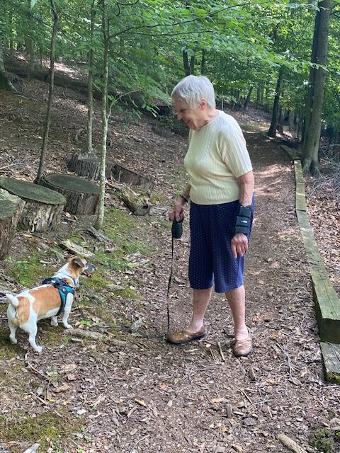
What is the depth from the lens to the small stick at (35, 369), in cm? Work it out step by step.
Edges: (25, 354), (49, 382)
Physical size parallel to the image plane ≈ 23.5 cm
Size in pixels = sqrt((49 - 25)^2 + (382 - 354)^2) = 37 px
Focal length ≈ 420 px
Distance = focal length * physical size / size in pixels = 420 * 23.5 / 37 = 266.8 cm
